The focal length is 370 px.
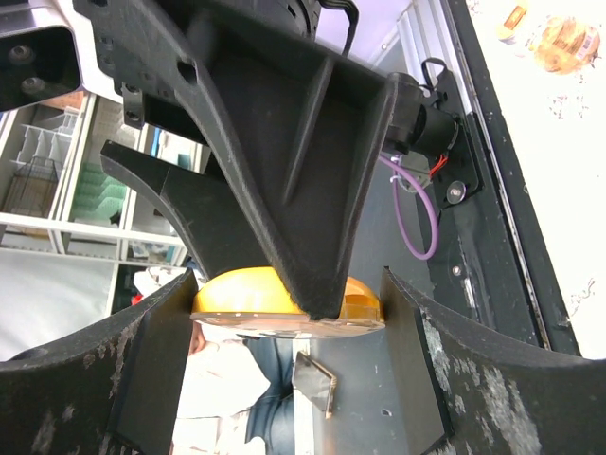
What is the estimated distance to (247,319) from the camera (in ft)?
0.400

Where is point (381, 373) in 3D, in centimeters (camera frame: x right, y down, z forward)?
(11.7, 22.3, 57.2)

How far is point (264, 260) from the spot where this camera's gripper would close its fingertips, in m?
0.044

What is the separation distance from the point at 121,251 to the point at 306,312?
7.862ft

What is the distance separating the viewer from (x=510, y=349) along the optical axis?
0.070m

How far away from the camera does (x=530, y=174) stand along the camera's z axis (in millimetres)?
398

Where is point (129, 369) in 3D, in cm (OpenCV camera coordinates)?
(-4.2, 3.3, 8.7)

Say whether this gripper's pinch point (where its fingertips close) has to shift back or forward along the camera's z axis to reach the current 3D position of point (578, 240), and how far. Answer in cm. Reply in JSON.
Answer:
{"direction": "forward", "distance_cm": 19.7}

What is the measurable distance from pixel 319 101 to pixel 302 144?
16 mm

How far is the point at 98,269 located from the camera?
91.10 inches

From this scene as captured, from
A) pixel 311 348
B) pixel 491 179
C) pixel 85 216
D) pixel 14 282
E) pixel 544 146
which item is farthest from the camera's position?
pixel 14 282

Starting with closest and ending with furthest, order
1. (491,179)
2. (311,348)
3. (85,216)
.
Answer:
1. (491,179)
2. (311,348)
3. (85,216)

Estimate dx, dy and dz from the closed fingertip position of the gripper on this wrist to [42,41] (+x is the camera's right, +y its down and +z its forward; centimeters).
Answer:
(-10.2, -9.7, 0.1)

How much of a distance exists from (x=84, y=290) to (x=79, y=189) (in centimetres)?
66.1

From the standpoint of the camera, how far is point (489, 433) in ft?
0.214

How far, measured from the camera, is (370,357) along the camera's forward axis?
1.969 feet

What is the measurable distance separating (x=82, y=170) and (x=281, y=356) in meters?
1.685

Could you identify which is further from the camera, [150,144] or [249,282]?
[150,144]

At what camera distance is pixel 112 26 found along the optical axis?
4.39 inches

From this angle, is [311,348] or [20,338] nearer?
[311,348]

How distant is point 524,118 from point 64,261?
251.7 centimetres

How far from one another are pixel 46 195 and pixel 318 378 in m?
1.860

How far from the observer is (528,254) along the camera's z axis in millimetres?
391

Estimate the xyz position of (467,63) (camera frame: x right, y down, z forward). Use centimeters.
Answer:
(22.5, -23.0, 51.2)

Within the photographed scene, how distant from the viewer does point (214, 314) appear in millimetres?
122

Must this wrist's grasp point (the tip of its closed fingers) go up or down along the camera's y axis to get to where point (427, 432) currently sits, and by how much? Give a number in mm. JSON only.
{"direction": "down", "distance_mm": 32}

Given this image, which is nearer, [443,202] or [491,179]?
[491,179]
